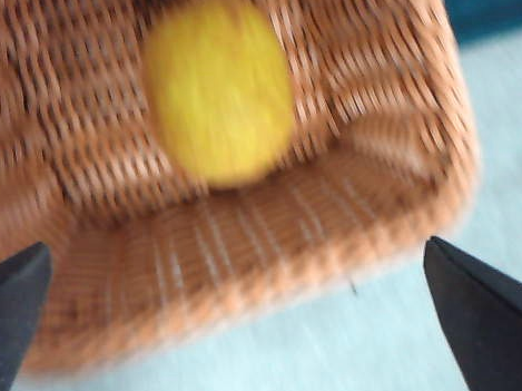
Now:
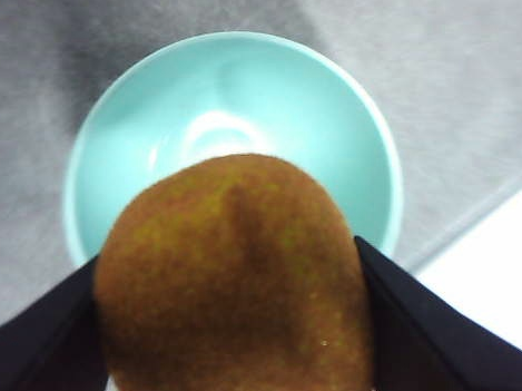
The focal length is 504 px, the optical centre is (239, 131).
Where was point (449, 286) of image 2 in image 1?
out of view
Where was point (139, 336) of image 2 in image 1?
moved
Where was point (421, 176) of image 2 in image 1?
out of view
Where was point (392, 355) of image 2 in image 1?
on the gripper
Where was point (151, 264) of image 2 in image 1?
moved
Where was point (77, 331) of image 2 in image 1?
on the gripper
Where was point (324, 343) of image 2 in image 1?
moved
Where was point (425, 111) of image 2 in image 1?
out of view
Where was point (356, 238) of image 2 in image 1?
on the gripper
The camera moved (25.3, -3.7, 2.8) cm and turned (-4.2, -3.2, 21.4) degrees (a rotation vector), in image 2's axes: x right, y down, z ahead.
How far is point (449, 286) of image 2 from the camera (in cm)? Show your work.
In image 1: out of view, so can't triangulate
Estimated depth ≈ 26.0 cm
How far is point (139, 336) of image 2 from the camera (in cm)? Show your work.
In image 1: it moved, so can't triangulate
Estimated depth ≈ 8.2 cm
